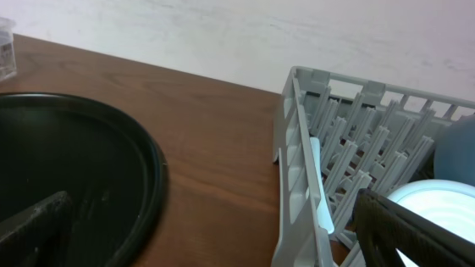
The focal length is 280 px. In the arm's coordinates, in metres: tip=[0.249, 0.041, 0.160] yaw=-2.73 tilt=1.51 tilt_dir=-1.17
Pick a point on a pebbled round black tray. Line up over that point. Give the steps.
Pebbled round black tray: pixel (38, 144)
Where the gripper would land: below the image
Offset right in the image ≈ -0.211 m
Offset up in the image ≈ 0.223 m
Image right, in the arm's axes = (cos(yaw), sin(yaw)) = (cos(-2.73), sin(-2.73)) = (-0.916, -0.400)
Image up, in the arm's axes = (-sin(yaw), cos(yaw)) = (0.400, -0.916)
Move = offset right × image right + offset up × image up = -0.211 × (-0.916, -0.400) + 0.223 × (0.400, -0.916) = (0.282, -0.120) m
Goal = tip + move = (0.249, 0.041) + (0.282, -0.120) = (0.531, -0.079) m
Distance to move = √(0.282² + (-0.120)²) = 0.306 m
Already lined up (within 0.02 m)? 0.306 ≥ 0.02, so no
